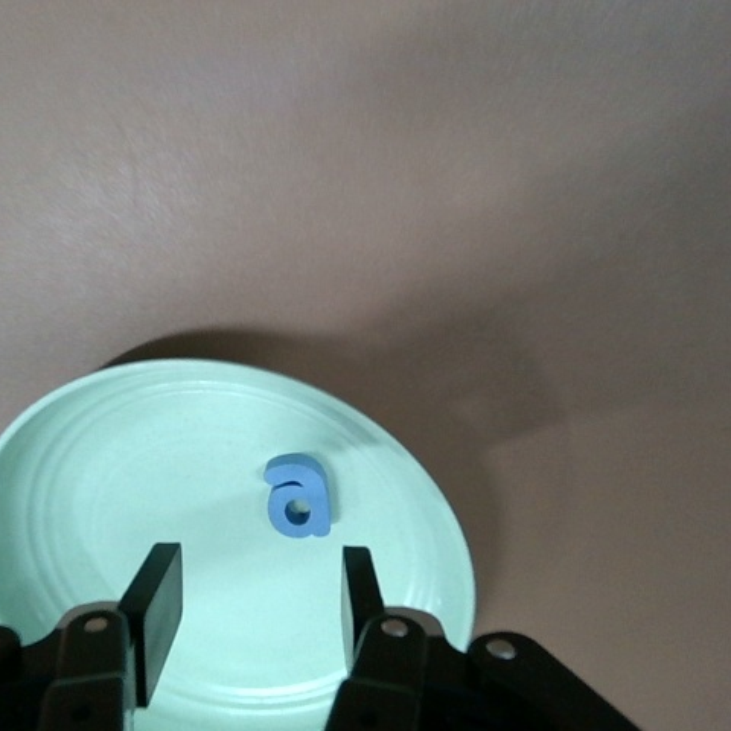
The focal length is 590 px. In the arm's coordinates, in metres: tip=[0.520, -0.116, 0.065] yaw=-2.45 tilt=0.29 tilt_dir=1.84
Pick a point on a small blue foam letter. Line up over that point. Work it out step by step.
Small blue foam letter: pixel (297, 478)
Spot straight below the gripper: (289, 479)
Offset right in the image ≈ 0.003 m
Offset up in the image ≈ 0.000 m
Image right, in the arm's axes = (cos(yaw), sin(yaw)) = (cos(-2.45), sin(-2.45)) = (-0.770, -0.638)
Image up, in the arm's axes = (-sin(yaw), cos(yaw)) = (0.638, -0.770)
Move = offset right · image right + offset up · image up = 0.003 · (-0.770, -0.638) + 0.000 · (0.638, -0.770) = (-0.002, -0.002) m
Target = tip + move = (0.520, -0.116) + (-0.002, -0.002) = (0.518, -0.118) m
Length of the move = √((-0.002)² + (-0.002)²) = 0.003 m
Lined up before moving (within 0.02 m)? 0.003 < 0.02, so yes
